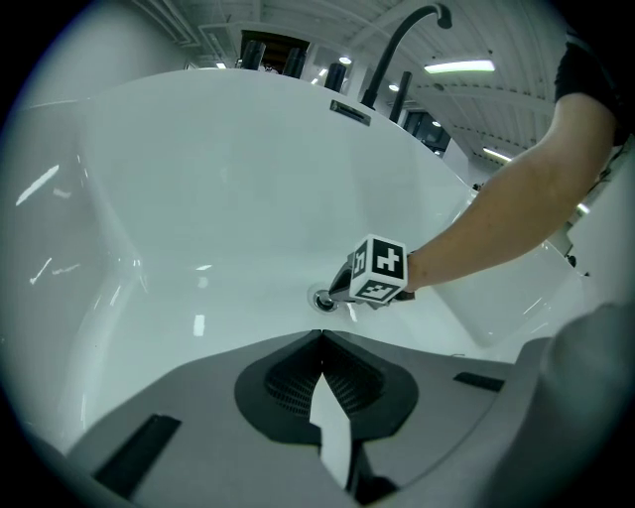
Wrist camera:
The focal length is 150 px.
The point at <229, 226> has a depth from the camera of 310 millimeters.
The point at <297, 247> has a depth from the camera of 404 millimeters.
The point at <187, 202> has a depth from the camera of 247 millimeters.
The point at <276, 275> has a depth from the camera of 380 millimeters.
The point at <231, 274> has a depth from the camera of 339 millimeters.
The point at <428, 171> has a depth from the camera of 422 millimeters.
